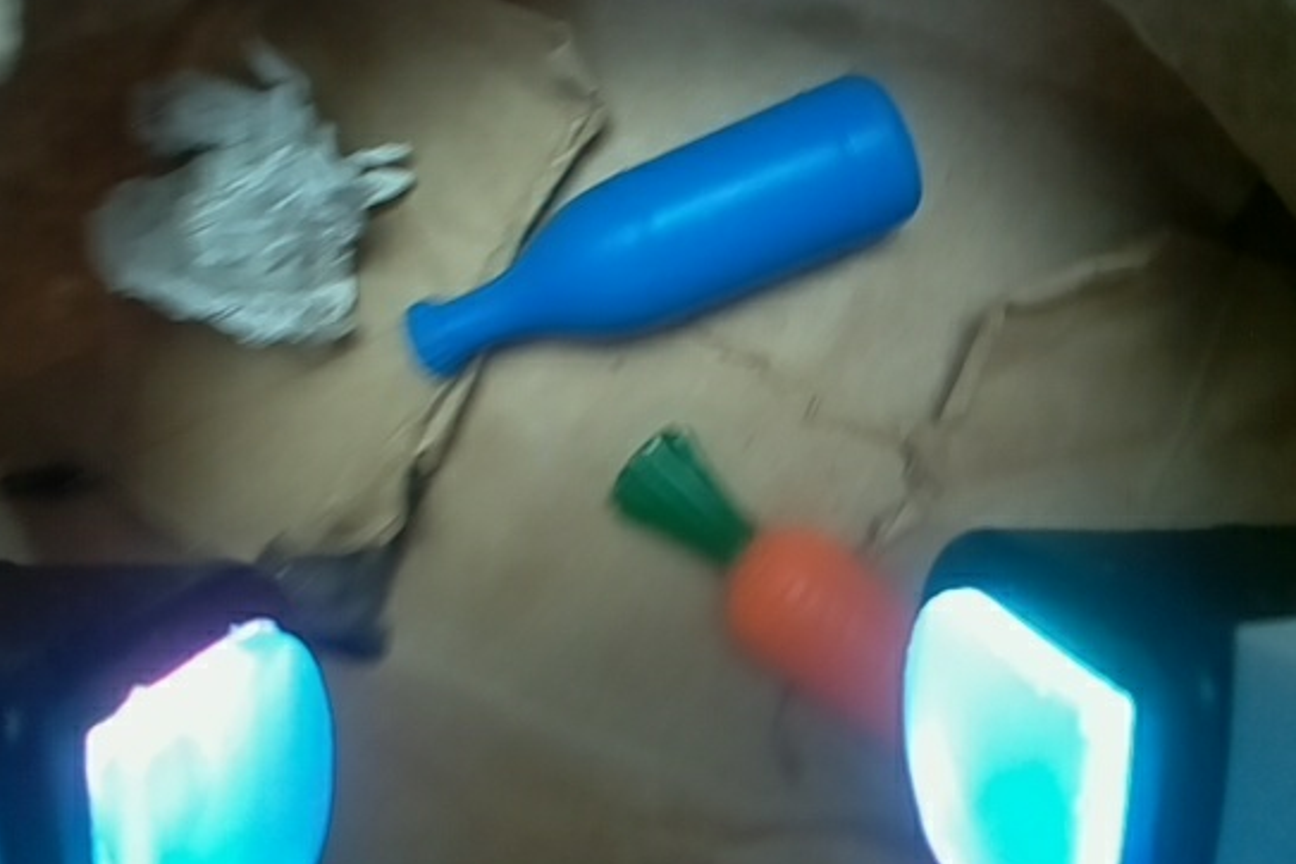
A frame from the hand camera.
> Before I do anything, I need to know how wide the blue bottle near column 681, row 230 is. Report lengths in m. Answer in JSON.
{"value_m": 0.033}
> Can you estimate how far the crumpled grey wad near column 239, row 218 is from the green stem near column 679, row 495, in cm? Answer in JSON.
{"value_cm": 11.0}
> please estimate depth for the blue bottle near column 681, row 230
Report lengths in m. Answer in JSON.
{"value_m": 0.157}
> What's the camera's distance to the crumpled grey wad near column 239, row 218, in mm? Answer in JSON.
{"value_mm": 161}
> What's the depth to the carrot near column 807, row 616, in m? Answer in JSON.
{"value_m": 0.160}
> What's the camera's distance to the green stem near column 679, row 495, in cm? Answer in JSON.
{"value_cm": 17.3}
